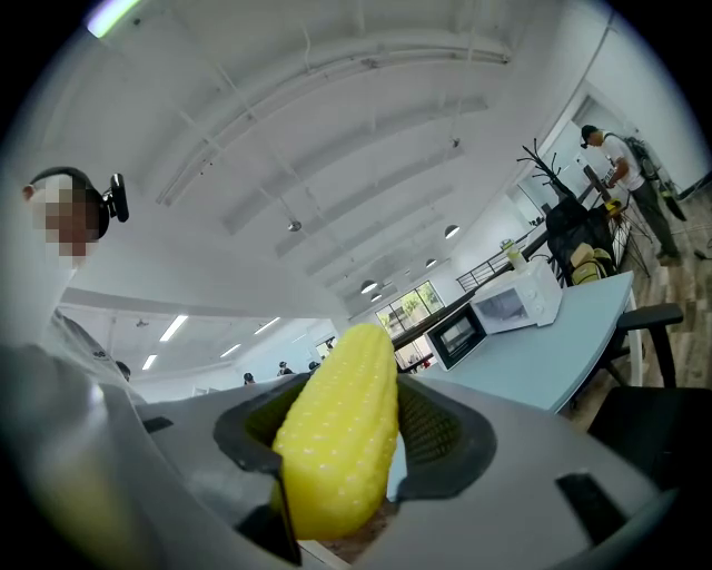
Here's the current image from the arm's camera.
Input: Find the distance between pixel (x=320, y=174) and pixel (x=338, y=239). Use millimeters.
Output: They're about 2032 millimeters apart.
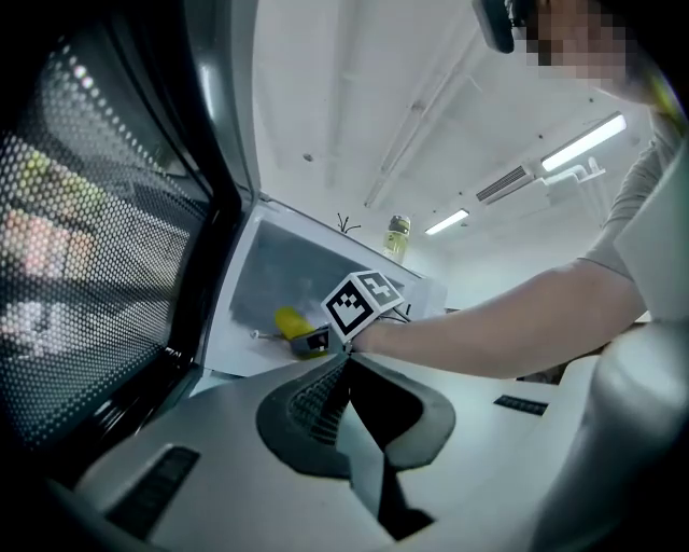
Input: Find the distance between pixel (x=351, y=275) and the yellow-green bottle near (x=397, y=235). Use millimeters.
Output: They're about 275 millimeters apart.
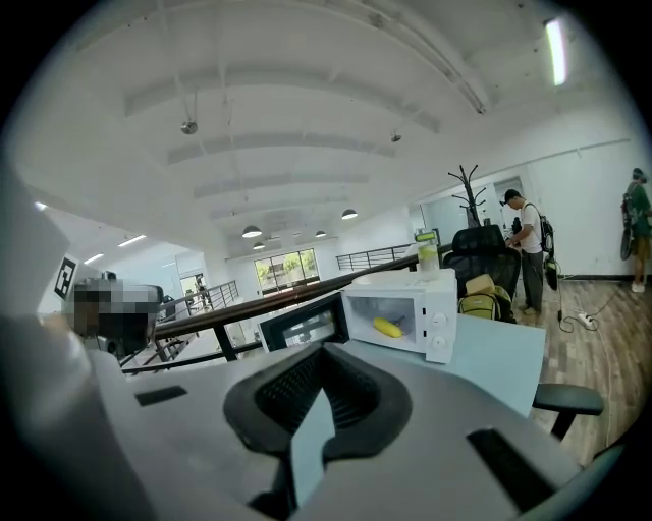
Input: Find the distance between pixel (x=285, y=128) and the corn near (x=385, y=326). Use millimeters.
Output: They're about 3463 millimeters apart.
